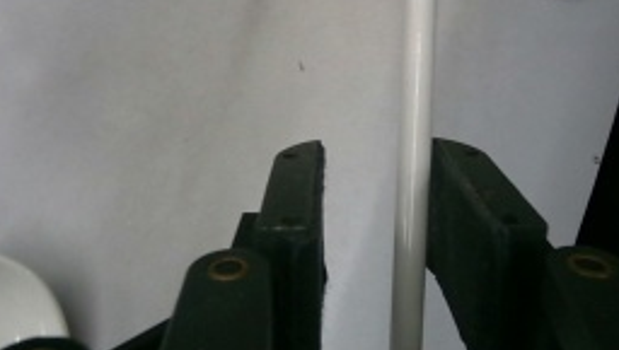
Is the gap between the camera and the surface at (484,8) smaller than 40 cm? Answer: Yes.
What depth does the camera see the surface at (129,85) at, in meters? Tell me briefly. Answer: From where the picture was taken, the surface at (129,85) is about 0.187 m away.
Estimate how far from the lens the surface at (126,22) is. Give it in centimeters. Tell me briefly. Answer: Along the camera's viewing axis, the surface at (126,22) is 18.9 cm out.
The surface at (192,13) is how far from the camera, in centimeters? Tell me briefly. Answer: From the lens, the surface at (192,13) is about 19.0 cm away.
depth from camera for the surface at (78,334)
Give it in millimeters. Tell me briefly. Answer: The camera sees the surface at (78,334) at a depth of 178 mm.
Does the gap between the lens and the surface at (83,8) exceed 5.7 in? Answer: Yes.
